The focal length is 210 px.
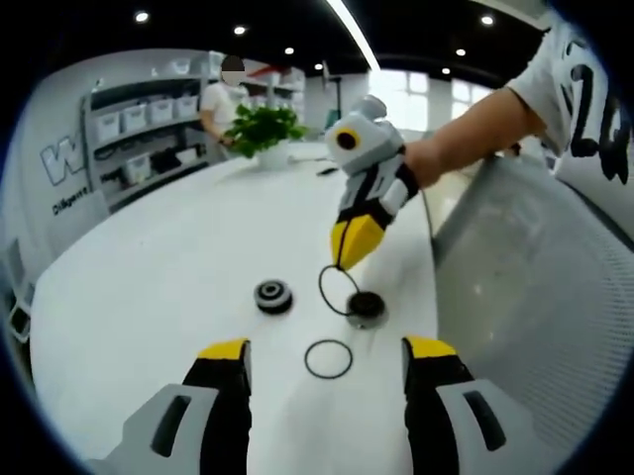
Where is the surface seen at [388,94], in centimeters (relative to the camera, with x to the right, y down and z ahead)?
(147.0, -332.8, 371.1)

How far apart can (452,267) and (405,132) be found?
15.376ft

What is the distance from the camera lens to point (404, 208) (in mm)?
457

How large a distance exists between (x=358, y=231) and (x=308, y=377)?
13.5 centimetres

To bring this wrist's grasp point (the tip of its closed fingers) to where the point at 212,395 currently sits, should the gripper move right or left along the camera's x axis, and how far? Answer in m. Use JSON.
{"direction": "left", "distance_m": 0.043}

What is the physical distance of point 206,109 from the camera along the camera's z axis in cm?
120.0

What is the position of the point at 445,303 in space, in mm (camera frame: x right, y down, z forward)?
(161, 80, 236)

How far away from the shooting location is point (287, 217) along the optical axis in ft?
1.407

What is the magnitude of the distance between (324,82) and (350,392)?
2.240 metres

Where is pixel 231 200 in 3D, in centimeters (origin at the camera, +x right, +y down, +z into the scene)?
(-26.0, -12.0, 54.9)

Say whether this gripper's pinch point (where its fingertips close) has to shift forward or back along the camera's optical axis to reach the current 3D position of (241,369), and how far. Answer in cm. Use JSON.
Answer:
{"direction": "back", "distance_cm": 4.1}

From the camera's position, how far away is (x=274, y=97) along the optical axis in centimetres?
321.7

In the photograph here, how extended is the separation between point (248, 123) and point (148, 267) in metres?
0.671

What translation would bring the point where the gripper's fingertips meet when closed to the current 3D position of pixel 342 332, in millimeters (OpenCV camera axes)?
(16, 32, 84)

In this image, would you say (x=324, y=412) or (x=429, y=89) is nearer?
(x=324, y=412)

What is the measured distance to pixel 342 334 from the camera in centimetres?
19.7

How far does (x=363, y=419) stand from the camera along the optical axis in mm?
122

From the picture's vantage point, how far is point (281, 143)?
0.820 meters

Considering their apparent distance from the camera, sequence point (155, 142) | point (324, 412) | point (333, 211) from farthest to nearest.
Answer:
point (155, 142), point (333, 211), point (324, 412)

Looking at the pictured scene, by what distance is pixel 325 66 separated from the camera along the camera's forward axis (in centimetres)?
154.4

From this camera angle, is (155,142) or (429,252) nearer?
(429,252)

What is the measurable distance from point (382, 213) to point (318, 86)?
5.075 metres

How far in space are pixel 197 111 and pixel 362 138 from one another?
253.9 cm

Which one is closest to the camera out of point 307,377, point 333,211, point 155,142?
point 307,377

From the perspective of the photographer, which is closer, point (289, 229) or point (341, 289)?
point (341, 289)

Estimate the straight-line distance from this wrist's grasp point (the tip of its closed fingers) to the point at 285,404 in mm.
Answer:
85

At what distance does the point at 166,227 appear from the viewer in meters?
0.428
